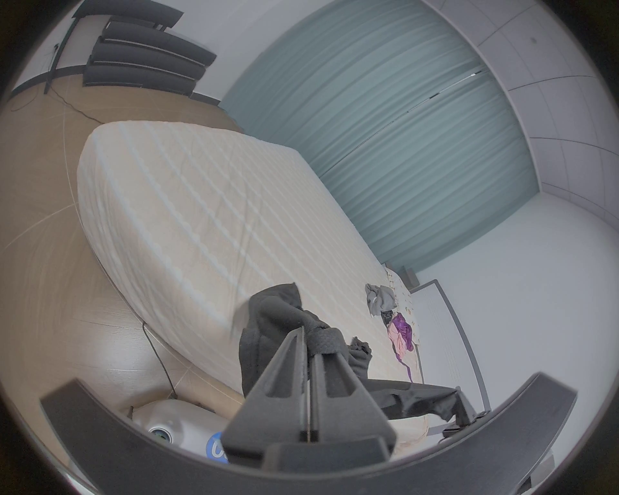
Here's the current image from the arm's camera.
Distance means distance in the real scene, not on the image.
Q: Tell me the distance between pixel (207, 346) and pixel (429, 349).
A: 158.4 cm
Q: quick q: pixel (189, 146) under 19 cm from the cam?
A: Nope.
Q: what depth is pixel (296, 202) at
A: It's about 76.3 cm away.
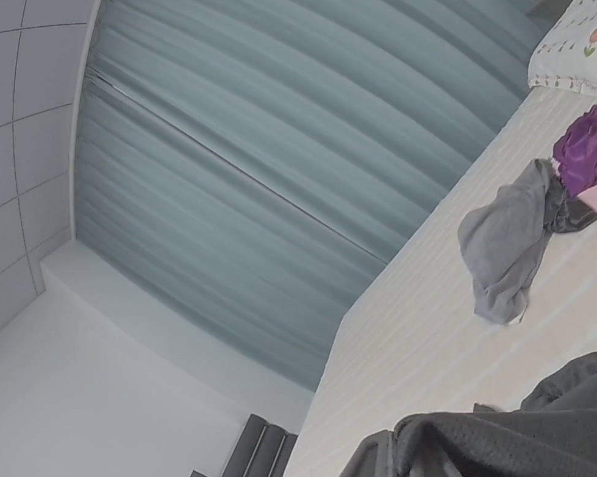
Q: Tell me the distance between pixel (480, 171) and pixel (377, 415).
A: 88.8 cm
Q: quick q: pixel (285, 291) under 100 cm from the cam?
A: Nope.
Q: what depth is pixel (152, 244) at
A: It's about 260.3 cm away.
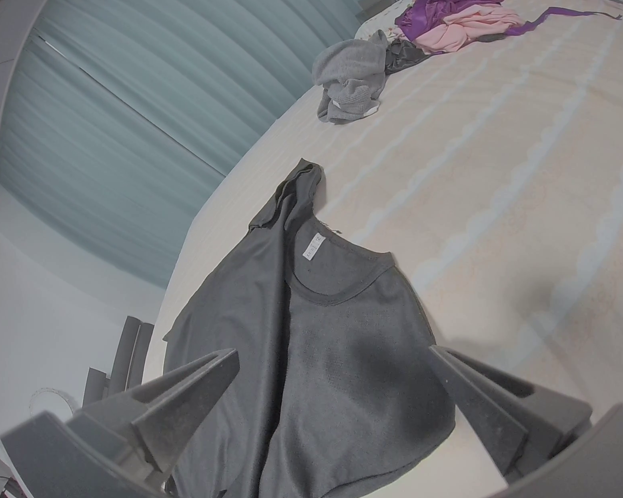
Q: Tell me the distance between pixel (213, 170) and pixel (277, 314).
A: 160.8 cm
Q: quick q: pixel (181, 343) under 20 cm from the cam?
A: Nope.
Q: what depth is pixel (201, 91) at
A: It's about 109.1 cm away.
